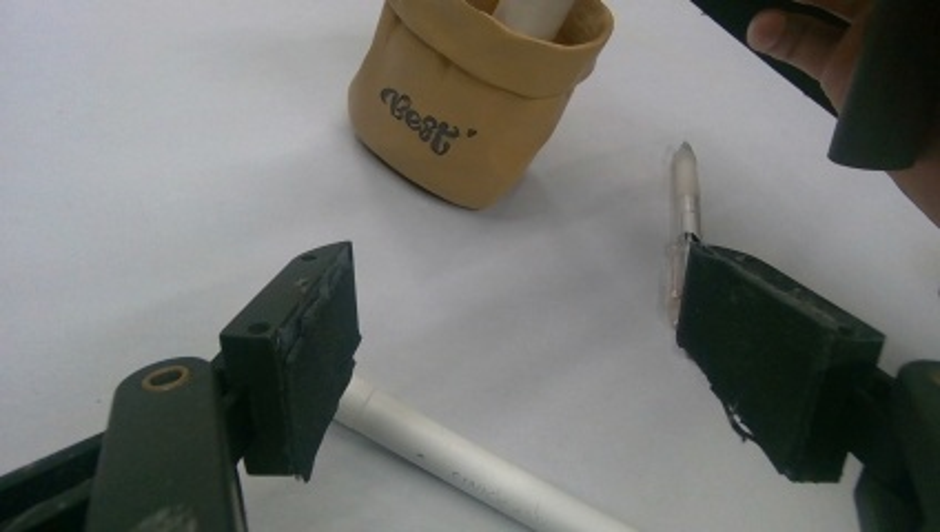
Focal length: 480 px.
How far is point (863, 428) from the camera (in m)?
0.066
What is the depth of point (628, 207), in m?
0.241
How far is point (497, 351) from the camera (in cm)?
16.7
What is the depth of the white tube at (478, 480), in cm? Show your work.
True size ≈ 1.2 cm
Edge pixels: (470, 495), (493, 454)
Apparent size = √((493 − 470)² + (495 − 454)²) = 47 px
Distance = focal length × true size / apparent size = 480 × 1.2 / 47 = 12.3 cm
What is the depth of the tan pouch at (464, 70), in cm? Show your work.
True size ≈ 7.2 cm
Edge pixels: (378, 27), (560, 119)
Apparent size = √((560 − 378)² + (119 − 27)²) = 204 px
Distance = focal length × true size / apparent size = 480 × 7.2 / 204 = 16.9 cm
